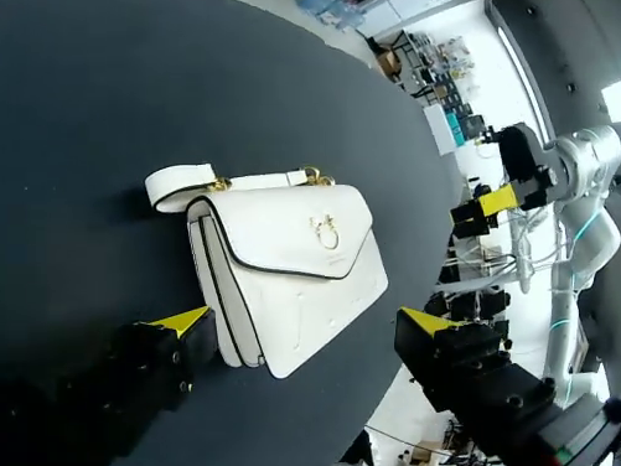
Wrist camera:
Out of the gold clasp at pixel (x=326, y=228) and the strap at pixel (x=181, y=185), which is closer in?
strap
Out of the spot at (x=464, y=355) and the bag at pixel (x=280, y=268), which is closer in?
spot at (x=464, y=355)
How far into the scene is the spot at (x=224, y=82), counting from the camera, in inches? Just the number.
9.6
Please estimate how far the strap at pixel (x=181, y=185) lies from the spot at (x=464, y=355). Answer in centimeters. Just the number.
16.8
